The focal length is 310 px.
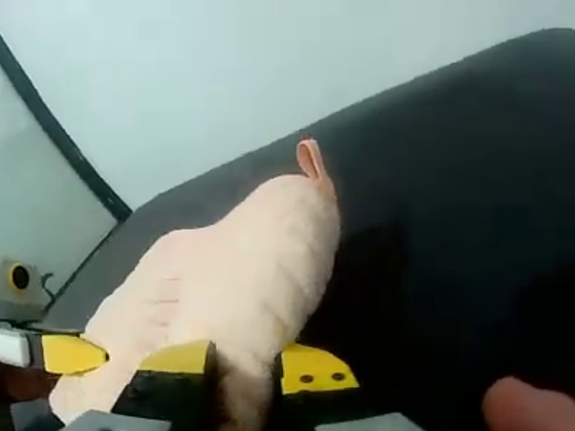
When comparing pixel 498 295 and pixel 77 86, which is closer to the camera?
pixel 498 295

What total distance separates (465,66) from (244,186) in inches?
15.14

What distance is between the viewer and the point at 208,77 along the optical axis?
0.538m

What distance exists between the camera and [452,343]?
0.404 feet

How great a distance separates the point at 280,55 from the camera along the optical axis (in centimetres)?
46.9

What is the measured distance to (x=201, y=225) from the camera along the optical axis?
0.437 meters

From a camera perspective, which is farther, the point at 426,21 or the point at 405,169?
the point at 426,21

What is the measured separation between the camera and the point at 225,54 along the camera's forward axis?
0.493 m

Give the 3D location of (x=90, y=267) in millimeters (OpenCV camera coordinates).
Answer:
(-506, 144, 670)

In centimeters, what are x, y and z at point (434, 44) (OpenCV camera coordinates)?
(23.2, -25.1, 37.1)

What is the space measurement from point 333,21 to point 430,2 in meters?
0.158

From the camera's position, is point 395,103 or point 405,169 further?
point 395,103

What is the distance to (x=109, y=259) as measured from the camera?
2.009 feet

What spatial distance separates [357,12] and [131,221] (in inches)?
30.30

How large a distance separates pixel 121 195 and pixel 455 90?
38.85 inches

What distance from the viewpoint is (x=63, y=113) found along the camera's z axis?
0.733 m

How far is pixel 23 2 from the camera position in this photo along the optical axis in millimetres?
450

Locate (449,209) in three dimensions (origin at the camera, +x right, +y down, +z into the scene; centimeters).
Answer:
(11.2, -0.3, 18.9)

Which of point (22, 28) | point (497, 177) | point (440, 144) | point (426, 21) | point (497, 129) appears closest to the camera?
point (497, 177)

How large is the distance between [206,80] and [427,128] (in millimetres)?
434

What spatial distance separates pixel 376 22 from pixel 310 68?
0.142 m

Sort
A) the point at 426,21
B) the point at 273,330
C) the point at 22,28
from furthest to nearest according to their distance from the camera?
the point at 22,28
the point at 426,21
the point at 273,330

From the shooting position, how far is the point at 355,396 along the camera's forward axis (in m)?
0.074
